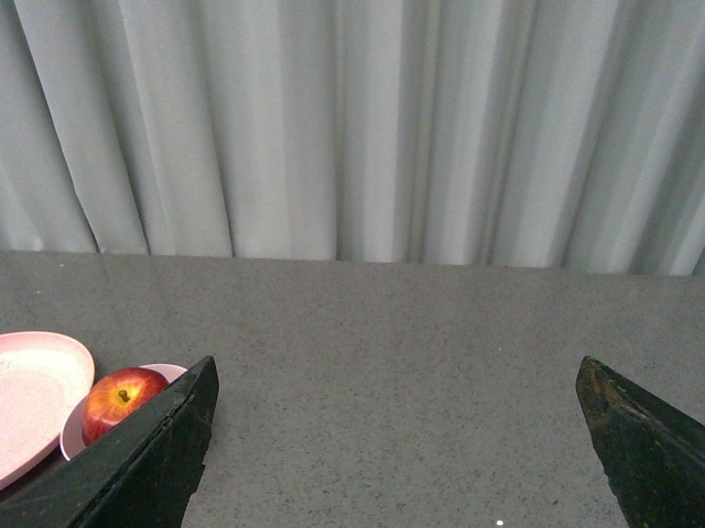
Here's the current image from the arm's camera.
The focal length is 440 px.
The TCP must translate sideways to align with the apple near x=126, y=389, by 199 millimetres left.
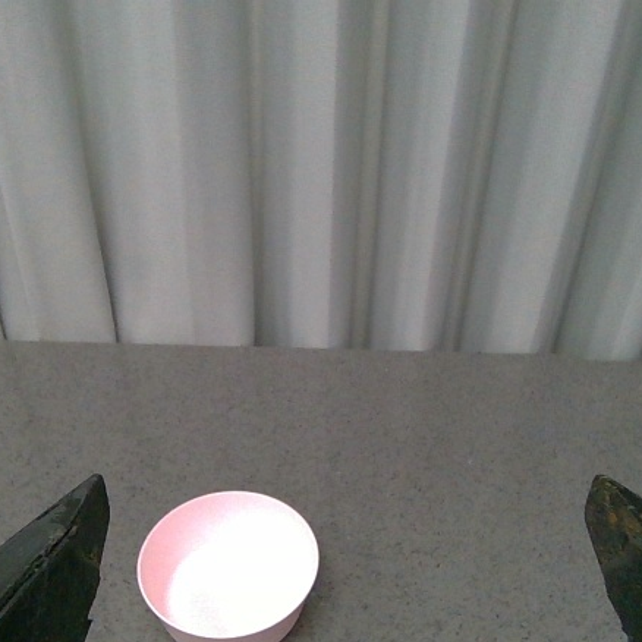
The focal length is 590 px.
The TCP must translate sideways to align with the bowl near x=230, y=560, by 52 millimetres left.
